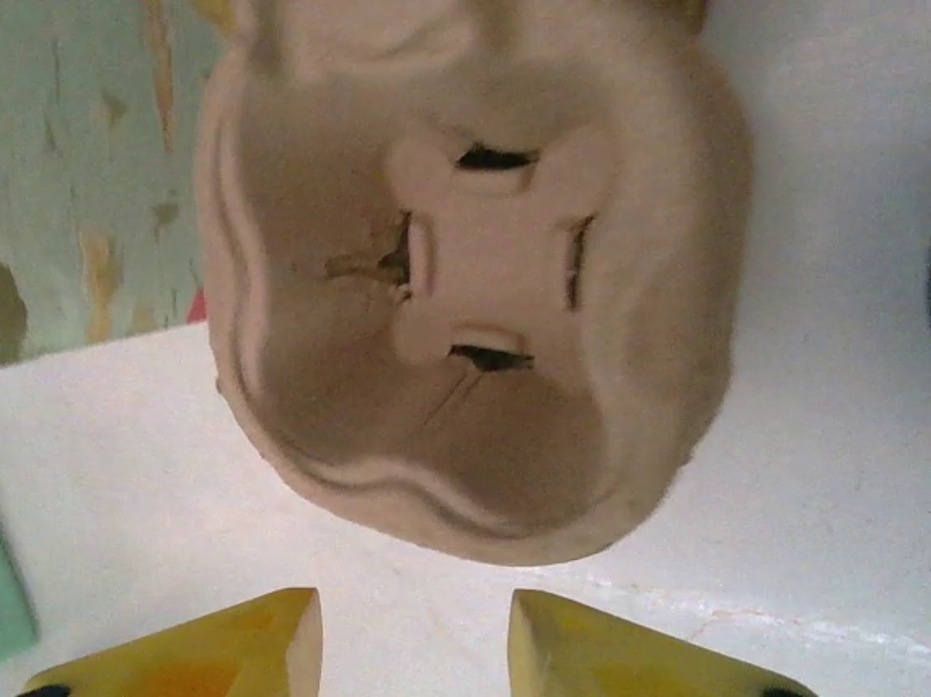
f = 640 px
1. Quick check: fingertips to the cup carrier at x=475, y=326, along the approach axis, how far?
0.079 m
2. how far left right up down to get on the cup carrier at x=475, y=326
0.015 m right; 0.016 m up
